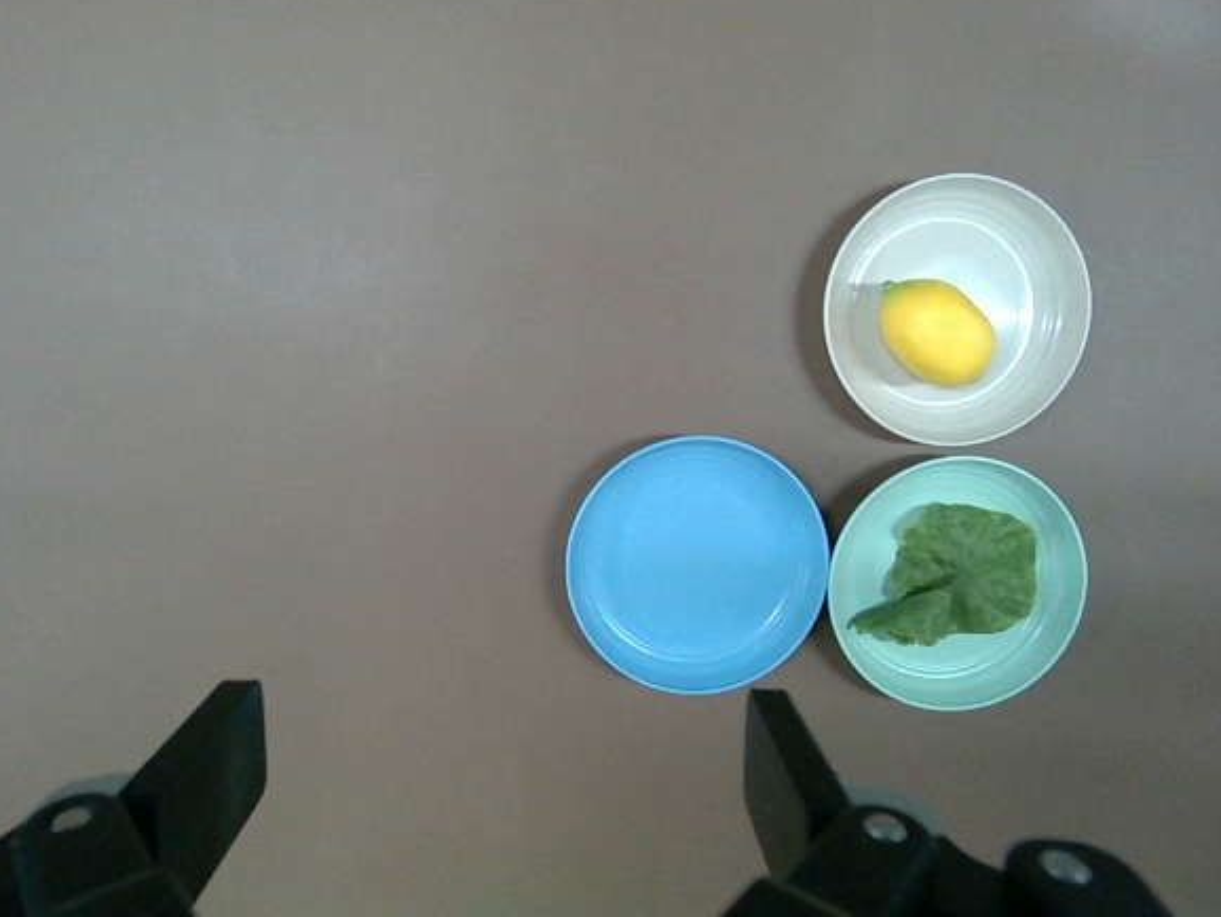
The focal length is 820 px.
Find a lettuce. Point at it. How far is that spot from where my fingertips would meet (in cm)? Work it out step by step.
Where the fingertips would meet: at (506, 728), depth ≈ 16.4 cm
Lettuce: at (962, 577), depth ≈ 63.1 cm
Forward = object depth − fingertip depth = 63.1 − 16.4 = 46.7 cm
Right of the fingertips ≈ 32.3 cm
Down from the fingertips ≈ 6.1 cm
Distance = √(forward² + right² + down²) = √(46.7² + 32.3² + 6.1²) = 57.1 cm
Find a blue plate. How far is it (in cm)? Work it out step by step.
Pixel: (700, 541)
Edge pixels: (569, 552), (826, 577)
Span in the image = √((826 − 569)² + (577 − 552)²) = 258 px
Actual span ≈ 19.6 cm
Depth = focal length × actual span / span in the image = 820 × 19.6 / 258 = 62.3 cm
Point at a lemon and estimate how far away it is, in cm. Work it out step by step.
Pixel: (938, 334)
Edge pixels: (938, 279), (938, 383)
Span in the image = 383 − 279 = 104 px
Actual span ≈ 7.3 cm
Depth = focal length × actual span / span in the image = 820 × 7.3 / 104 = 57.6 cm
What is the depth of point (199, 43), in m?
0.596
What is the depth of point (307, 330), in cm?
61.7
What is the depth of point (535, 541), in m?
0.634
